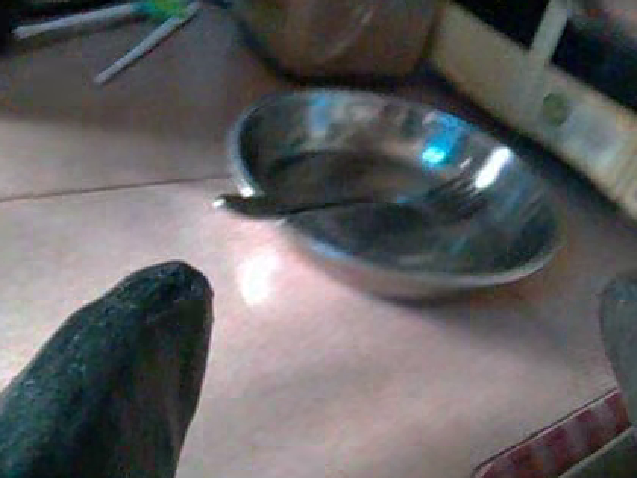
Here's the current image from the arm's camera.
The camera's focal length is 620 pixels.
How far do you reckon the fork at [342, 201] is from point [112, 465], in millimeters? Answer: 236 millimeters
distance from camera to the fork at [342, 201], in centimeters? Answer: 29.5 centimeters
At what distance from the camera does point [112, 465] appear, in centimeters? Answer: 6.5 centimeters
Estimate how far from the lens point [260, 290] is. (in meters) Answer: 0.247 meters
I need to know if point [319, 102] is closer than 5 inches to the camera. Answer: no
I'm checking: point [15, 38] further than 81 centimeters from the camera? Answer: no
